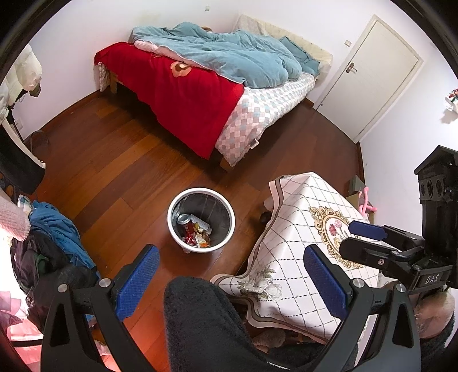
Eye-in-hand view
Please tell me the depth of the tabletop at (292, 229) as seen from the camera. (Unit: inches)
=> It's about 20.2 in away.
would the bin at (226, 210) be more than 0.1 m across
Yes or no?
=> yes
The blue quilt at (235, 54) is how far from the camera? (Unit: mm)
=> Roughly 724 mm.
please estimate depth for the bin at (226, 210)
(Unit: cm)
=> Around 67.8 cm.
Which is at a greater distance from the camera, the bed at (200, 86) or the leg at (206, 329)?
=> I'd go with the bed.
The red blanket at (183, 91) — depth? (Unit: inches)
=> 30.9 in, roughly.
